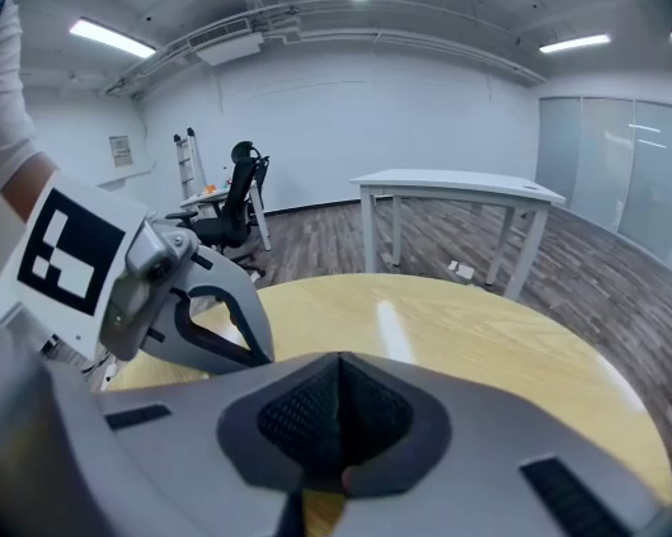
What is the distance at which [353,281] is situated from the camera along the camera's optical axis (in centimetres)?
27.8

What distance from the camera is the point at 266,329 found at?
0.503 feet

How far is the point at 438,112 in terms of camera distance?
2.557 m

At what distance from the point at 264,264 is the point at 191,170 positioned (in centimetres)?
273.6

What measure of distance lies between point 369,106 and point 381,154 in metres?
0.863

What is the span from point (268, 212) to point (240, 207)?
2.142 metres

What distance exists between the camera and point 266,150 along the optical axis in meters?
2.870

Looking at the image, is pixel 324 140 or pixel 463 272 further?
pixel 324 140

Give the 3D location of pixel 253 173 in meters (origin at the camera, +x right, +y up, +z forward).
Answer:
(-0.667, 0.759, 1.368)

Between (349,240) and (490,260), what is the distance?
144.4 cm

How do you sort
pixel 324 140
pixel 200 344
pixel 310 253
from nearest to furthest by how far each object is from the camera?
1. pixel 200 344
2. pixel 310 253
3. pixel 324 140

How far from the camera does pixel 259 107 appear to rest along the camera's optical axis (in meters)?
2.490

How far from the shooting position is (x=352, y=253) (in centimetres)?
189.1

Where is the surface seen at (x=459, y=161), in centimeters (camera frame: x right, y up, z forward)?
(236.6, 202.4, 298.1)

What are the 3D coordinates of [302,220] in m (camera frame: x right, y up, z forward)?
(-0.531, 0.772, 2.987)

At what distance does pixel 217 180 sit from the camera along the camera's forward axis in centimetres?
305.7

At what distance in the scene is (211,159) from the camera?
112.05 inches

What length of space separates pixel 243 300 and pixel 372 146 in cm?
355.0

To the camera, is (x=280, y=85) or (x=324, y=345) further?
(x=280, y=85)

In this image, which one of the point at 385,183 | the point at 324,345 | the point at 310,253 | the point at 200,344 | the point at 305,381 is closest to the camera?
the point at 305,381

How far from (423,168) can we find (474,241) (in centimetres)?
204.7

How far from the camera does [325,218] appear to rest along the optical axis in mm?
2918

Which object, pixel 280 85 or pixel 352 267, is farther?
pixel 280 85
